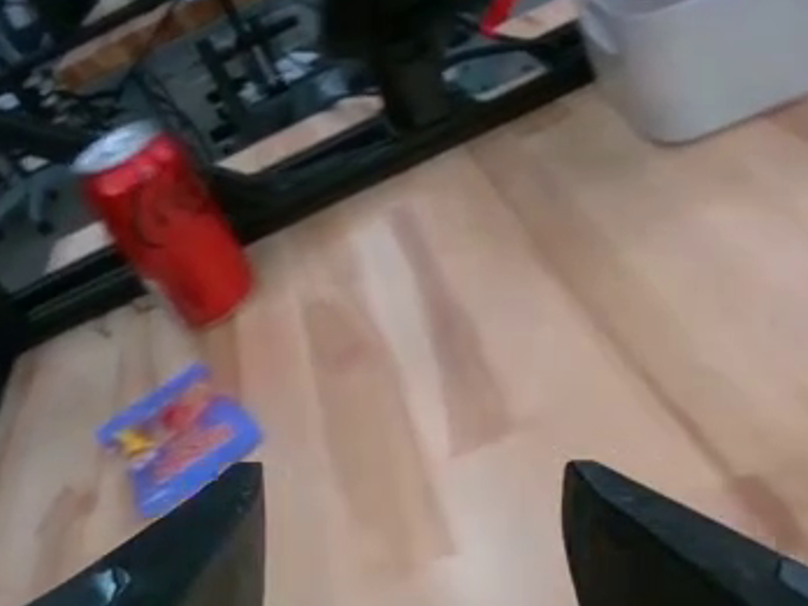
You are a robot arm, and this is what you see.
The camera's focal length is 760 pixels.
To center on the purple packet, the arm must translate left.
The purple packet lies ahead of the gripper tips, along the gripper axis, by 0.279 m.
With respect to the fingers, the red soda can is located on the left.
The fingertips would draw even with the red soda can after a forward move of 0.350 m.
